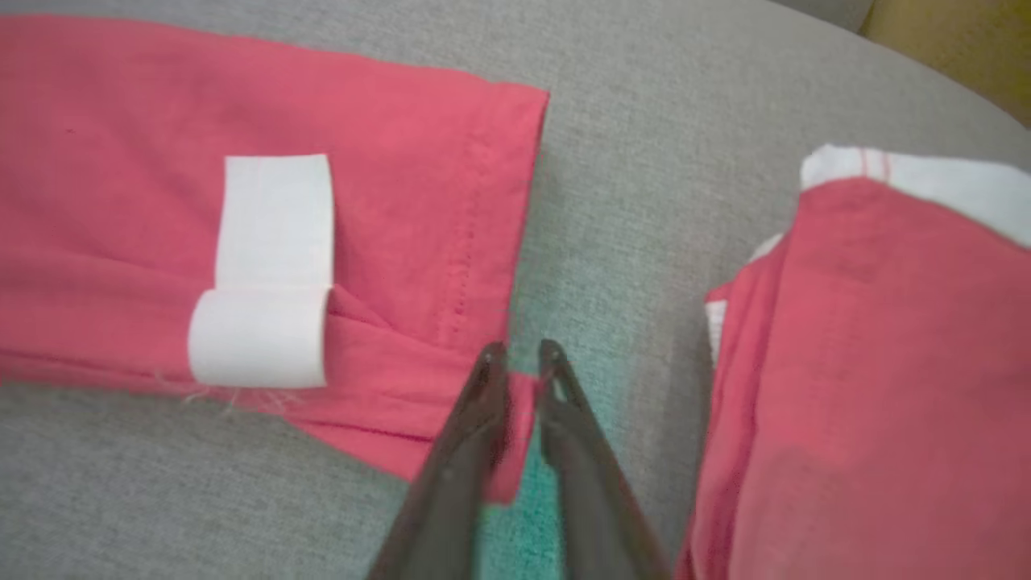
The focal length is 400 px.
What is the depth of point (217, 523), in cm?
9.8
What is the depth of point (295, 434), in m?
0.105
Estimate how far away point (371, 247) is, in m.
0.110
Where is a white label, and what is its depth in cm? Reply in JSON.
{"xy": [274, 265], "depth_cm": 10.3}
